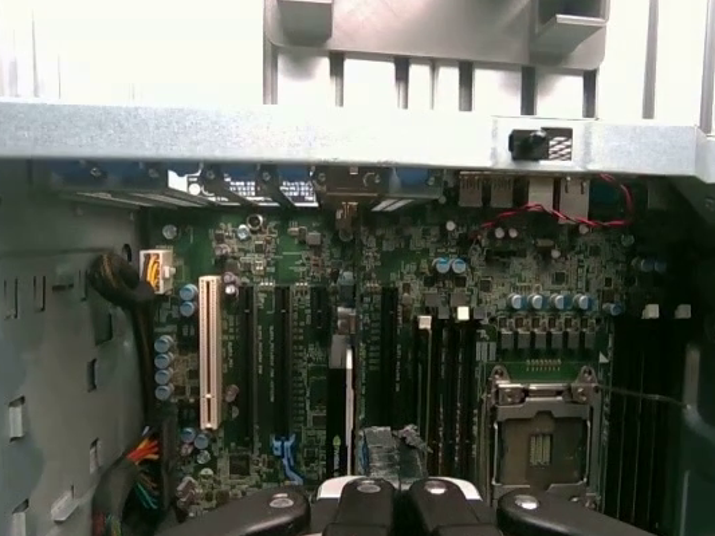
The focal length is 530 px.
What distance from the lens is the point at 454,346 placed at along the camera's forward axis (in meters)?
0.310

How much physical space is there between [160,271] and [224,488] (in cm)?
13.5

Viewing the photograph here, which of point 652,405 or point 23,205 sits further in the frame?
point 652,405

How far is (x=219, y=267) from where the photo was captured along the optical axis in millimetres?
304

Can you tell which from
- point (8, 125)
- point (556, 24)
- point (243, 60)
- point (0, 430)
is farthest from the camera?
point (243, 60)

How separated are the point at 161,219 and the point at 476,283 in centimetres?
18.6

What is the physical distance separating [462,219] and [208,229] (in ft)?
0.480

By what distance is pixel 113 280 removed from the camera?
0.239 m

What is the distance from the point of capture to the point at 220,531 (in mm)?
89

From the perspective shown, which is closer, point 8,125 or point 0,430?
point 8,125

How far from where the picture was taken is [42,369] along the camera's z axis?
203mm

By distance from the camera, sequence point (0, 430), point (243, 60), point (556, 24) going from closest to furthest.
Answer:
1. point (0, 430)
2. point (556, 24)
3. point (243, 60)

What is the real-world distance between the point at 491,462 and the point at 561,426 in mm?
48

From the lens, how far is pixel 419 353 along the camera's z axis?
0.305 m

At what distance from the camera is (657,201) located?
293 millimetres

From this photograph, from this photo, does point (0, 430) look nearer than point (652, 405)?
Yes

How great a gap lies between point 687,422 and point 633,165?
0.237 m

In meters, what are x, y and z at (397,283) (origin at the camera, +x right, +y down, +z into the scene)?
(0.024, 0.009, 0.310)

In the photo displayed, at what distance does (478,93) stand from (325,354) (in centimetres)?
18.6

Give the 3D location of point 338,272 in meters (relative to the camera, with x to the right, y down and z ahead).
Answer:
(-0.011, 0.003, 0.306)

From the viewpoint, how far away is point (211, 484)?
0.309 m

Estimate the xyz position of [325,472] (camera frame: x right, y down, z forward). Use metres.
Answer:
(-0.019, 0.122, 0.311)

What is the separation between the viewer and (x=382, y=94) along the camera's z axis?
32.3 cm
